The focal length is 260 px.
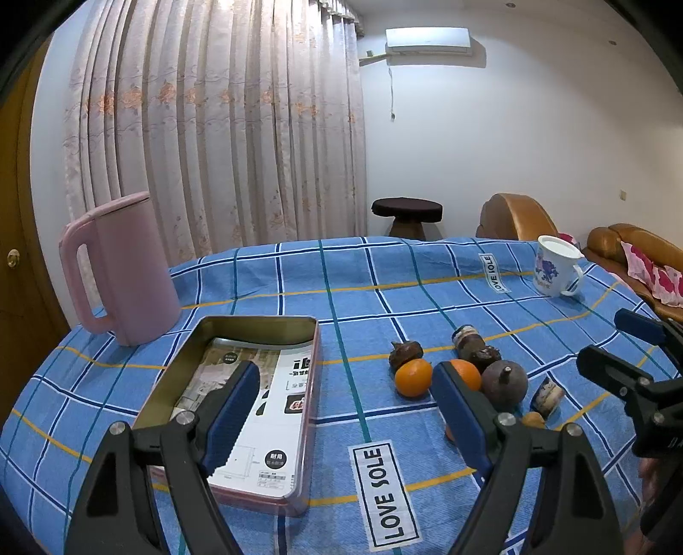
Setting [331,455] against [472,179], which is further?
[472,179]

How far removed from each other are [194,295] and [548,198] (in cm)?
304.7

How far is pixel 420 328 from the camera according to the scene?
1.113 feet

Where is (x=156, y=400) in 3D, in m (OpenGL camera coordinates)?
(-0.176, -0.099, -0.185)

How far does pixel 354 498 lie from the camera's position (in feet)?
0.501

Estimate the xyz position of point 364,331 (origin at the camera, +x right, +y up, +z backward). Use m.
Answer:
(0.026, -0.048, -0.339)

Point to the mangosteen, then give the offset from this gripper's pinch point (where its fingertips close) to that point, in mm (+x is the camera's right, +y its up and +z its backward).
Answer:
(504, 384), offset (147, -47, -67)

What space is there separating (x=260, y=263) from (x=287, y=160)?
1234 mm

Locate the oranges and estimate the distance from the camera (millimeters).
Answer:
(413, 377), 232 millimeters

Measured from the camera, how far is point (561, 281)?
1.223 feet

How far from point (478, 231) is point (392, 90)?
1.624 metres

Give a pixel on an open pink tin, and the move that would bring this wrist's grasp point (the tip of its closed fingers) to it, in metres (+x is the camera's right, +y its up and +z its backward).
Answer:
(277, 431), offset (-0.060, -0.089, -0.079)

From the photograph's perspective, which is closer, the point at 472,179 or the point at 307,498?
the point at 307,498

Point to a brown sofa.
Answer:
[649,245]

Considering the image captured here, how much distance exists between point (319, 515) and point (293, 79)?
189.6 cm

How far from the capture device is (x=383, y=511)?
0.460 feet

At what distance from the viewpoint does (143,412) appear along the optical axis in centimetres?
16.2

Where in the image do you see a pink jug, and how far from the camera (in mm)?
[119, 273], 266 mm

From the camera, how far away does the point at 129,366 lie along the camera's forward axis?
265 millimetres

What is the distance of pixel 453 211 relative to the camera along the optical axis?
2432 mm

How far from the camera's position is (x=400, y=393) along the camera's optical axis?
247mm

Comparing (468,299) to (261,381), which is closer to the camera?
(261,381)
